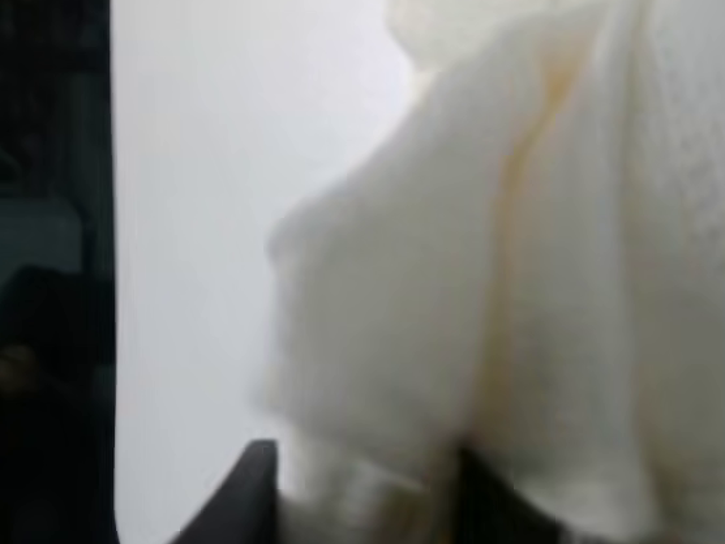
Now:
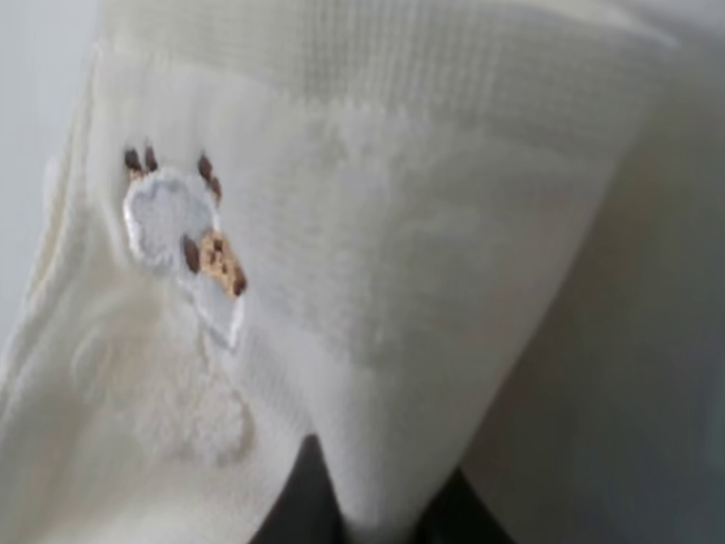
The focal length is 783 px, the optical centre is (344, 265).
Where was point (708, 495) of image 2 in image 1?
on the gripper
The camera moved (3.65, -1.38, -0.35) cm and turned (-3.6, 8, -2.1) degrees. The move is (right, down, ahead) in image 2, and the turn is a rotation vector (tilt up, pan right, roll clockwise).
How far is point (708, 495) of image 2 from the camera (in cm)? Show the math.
Match in image 1: it moves with the camera, so can't triangulate
Depth ≈ 9.8 cm
